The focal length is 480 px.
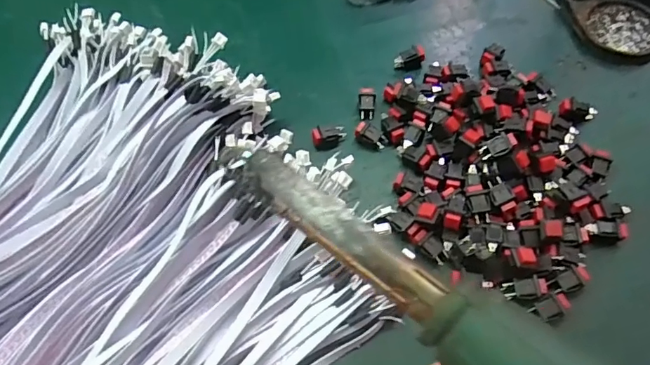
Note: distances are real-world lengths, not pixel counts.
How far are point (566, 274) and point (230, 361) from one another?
0.699 feet

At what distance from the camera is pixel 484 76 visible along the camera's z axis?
1.248 ft

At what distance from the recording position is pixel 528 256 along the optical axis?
11.68 inches

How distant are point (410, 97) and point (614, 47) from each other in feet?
0.601

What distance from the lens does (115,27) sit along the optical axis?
377mm

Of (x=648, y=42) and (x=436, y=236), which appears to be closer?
(x=436, y=236)

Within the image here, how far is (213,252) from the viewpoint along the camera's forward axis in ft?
0.974

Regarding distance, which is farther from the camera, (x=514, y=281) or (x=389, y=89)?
(x=389, y=89)

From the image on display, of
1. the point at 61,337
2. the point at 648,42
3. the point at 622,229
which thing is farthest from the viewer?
the point at 648,42

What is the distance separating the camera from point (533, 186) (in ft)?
1.088

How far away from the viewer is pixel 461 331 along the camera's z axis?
0.471 ft

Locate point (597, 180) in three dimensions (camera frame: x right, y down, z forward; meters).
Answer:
(0.189, -0.001, 0.335)

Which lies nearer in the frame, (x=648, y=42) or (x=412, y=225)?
(x=412, y=225)

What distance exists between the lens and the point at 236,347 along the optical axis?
286 millimetres

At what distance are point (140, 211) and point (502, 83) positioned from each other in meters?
0.282

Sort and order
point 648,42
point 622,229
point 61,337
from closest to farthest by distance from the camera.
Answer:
point 61,337
point 622,229
point 648,42

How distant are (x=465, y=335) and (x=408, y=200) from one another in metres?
0.193

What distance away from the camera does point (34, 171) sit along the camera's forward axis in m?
0.330

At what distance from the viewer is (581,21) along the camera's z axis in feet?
1.331

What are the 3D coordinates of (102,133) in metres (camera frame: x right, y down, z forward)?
(-0.159, -0.035, 0.344)

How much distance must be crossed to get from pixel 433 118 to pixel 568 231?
0.401 ft

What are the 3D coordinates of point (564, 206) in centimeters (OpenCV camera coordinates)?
(15.8, 1.6, 31.9)

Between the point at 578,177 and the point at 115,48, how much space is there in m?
0.351
